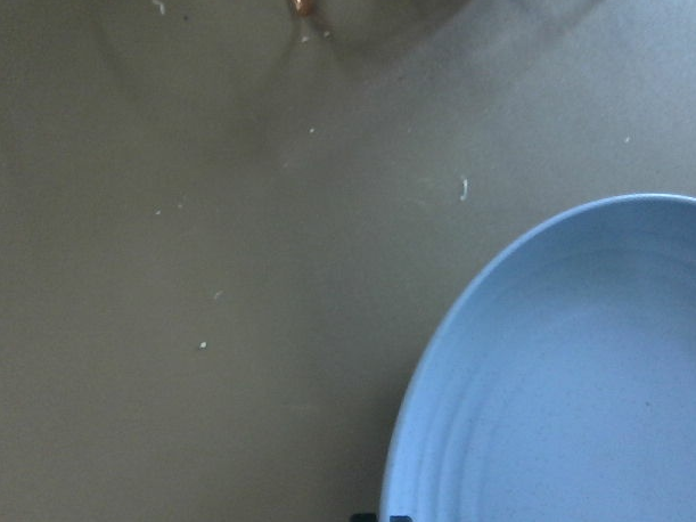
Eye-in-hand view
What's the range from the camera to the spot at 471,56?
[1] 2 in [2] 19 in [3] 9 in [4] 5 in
3
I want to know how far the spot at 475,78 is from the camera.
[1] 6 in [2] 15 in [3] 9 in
3
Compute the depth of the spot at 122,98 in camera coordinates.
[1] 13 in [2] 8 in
2
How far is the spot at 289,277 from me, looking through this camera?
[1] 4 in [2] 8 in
2
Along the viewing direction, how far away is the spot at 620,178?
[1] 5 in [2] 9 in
2
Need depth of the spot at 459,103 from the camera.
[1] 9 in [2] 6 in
1
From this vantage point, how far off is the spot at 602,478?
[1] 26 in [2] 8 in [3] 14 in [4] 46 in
2
